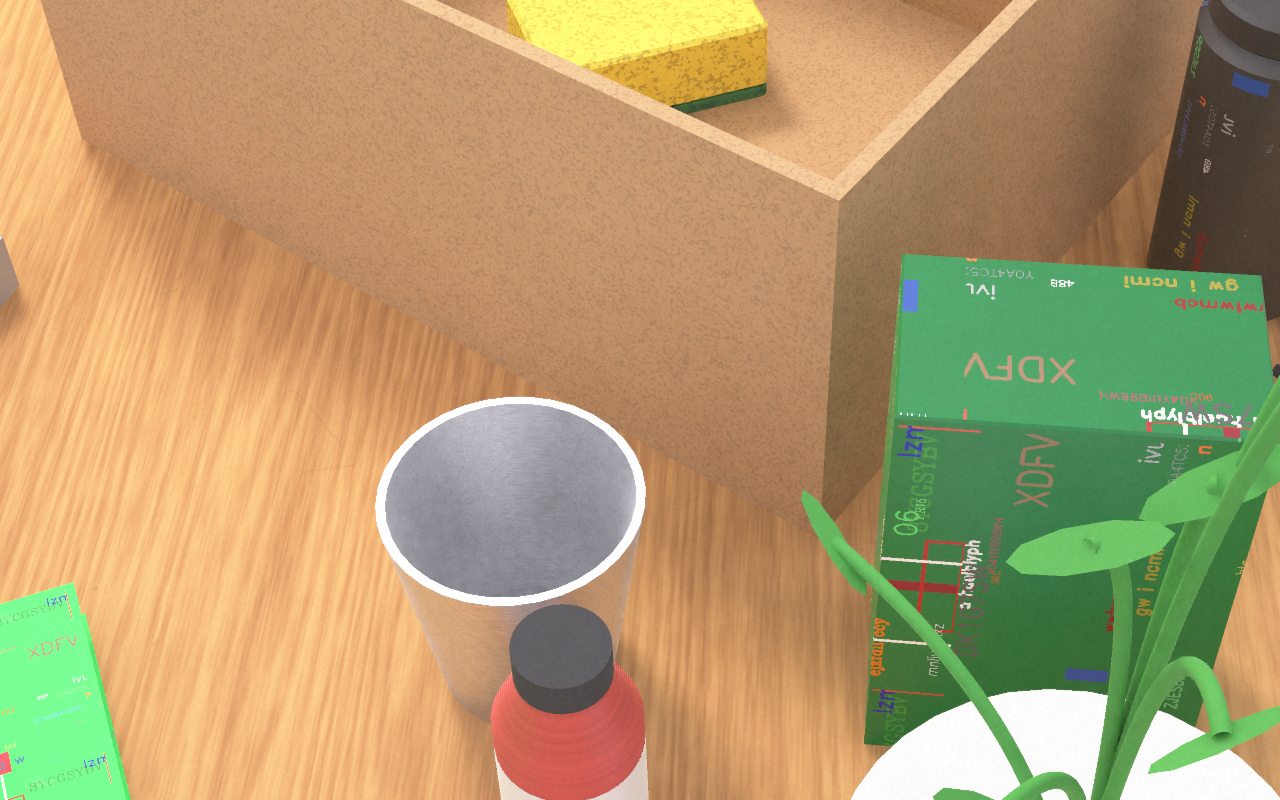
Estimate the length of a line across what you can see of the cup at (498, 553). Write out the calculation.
True size: about 8.4 cm
Opposite edges: (407, 595), (644, 488)
Size in pixels = sqrt((644 - 407)^2 + (595 - 488)^2) = 260 px
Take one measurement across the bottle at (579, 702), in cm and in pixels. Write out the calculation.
True size: about 4.5 cm
Opposite edges: (492, 707), (641, 700)
Size in pixels = sqrt((641 - 492)^2 + (707 - 700)^2) = 149 px
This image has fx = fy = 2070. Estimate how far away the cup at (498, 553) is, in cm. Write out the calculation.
Distance from the camera = focal length * true size / size in pixels = 2070 * 8.4 / 260 = 66.9 cm
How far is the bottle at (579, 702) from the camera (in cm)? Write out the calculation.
Distance from the camera = focal length * true size / size in pixels = 2070 * 4.5 / 149 = 62.5 cm
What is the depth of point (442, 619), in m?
0.668
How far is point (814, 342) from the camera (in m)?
0.702
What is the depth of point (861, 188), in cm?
66.0
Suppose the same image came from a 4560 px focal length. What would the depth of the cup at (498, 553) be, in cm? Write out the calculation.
Distance from the camera = focal length * true size / size in pixels = 4560 * 8.4 / 260 = 147.3 cm
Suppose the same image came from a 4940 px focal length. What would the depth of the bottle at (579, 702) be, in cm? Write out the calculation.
Distance from the camera = focal length * true size / size in pixels = 4940 * 4.5 / 149 = 149.2 cm
